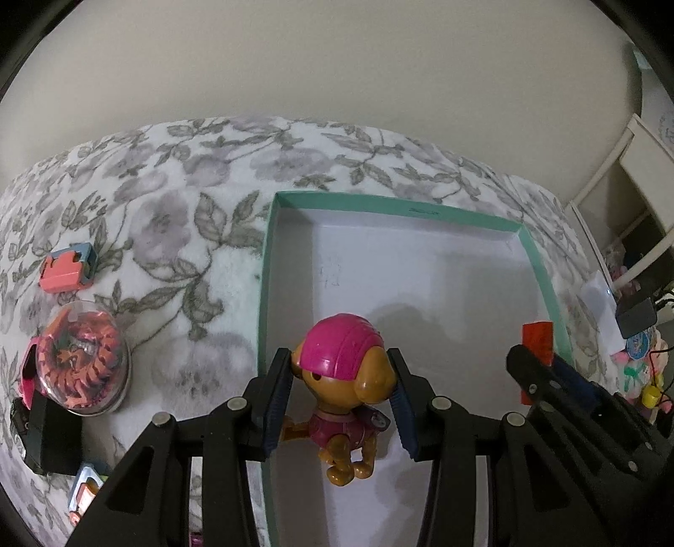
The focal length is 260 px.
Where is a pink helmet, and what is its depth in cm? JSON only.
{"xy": [335, 346], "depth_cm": 9.3}
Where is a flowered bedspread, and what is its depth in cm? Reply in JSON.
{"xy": [169, 202], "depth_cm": 18.6}
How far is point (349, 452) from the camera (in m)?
0.098
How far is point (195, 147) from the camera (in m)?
0.226
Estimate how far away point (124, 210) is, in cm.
17.4
